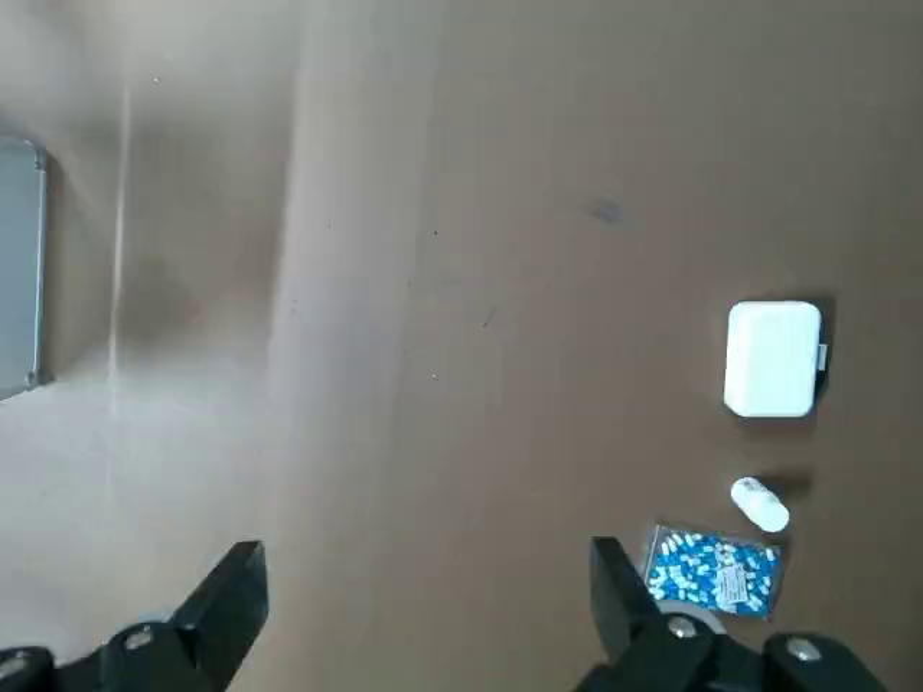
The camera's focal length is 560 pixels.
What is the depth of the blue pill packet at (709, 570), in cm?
58.5
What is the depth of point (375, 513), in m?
0.59
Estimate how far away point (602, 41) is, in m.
0.50
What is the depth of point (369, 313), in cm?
55.4
